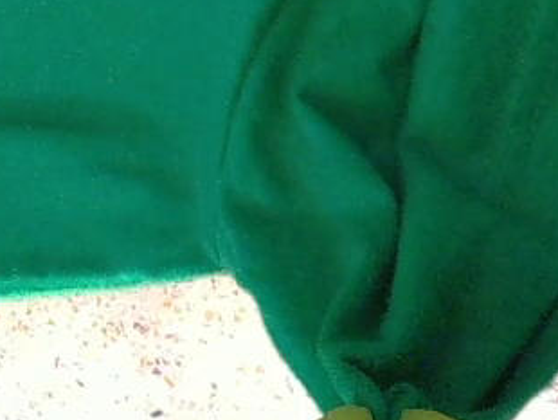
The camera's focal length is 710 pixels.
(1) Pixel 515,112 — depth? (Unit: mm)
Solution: 140 millimeters.
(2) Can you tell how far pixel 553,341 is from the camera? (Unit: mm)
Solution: 133 millimeters.
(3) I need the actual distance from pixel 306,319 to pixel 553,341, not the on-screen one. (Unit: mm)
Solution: 55 millimeters.
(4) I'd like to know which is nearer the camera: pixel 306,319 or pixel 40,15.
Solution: Pixel 306,319.
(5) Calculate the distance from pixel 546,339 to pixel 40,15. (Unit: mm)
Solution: 178 millimeters.
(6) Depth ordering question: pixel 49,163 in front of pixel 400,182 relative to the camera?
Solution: No.
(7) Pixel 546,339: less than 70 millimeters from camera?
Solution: No.
